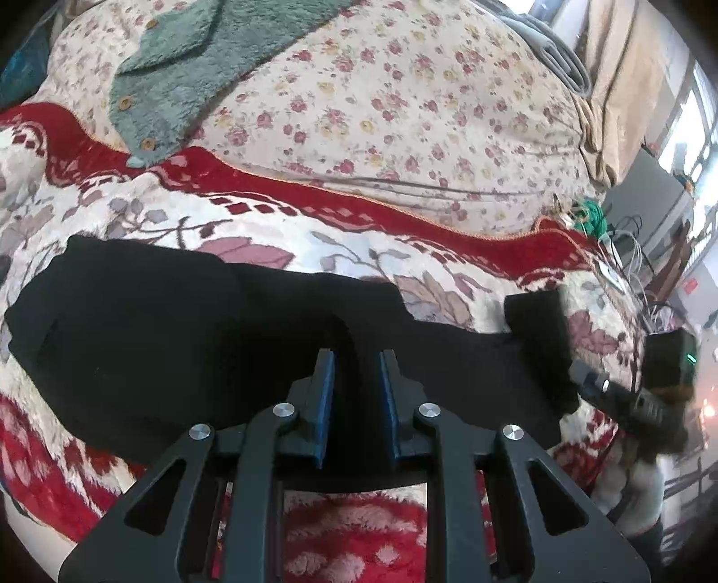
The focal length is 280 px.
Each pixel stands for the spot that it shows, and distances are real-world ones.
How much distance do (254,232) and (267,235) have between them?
14 mm

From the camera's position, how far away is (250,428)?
0.07 metres

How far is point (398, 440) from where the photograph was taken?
7.1cm

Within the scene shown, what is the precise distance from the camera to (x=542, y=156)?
51.0 cm

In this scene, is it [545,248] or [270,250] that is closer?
[270,250]

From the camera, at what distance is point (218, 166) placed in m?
0.36

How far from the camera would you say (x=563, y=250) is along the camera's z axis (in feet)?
1.50

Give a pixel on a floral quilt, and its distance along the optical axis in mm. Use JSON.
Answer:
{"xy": [404, 99], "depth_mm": 411}

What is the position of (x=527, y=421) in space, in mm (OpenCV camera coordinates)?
(151, 112, 188)

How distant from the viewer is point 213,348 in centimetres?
12.5

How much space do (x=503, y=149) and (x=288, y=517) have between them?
0.70m

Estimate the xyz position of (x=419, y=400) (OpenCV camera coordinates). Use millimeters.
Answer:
(22, 36, 87)

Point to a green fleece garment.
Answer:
(202, 58)

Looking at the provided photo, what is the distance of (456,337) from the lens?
219 millimetres

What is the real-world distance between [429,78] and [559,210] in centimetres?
44.7

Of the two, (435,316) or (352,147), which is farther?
(352,147)

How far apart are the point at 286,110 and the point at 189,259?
1.157 feet

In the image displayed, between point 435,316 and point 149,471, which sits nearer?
point 149,471

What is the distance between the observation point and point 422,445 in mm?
69
